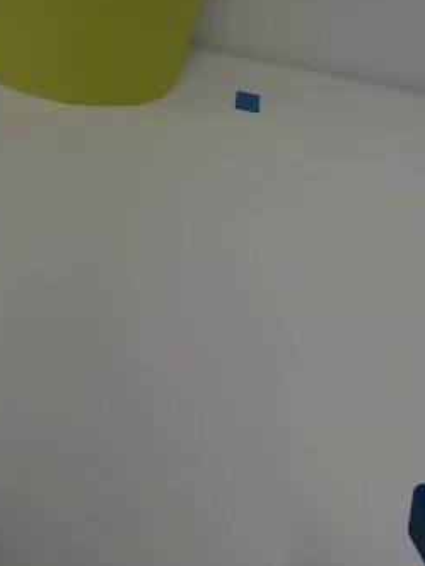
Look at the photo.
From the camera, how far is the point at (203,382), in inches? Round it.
11
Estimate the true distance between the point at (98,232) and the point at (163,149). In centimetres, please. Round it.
11
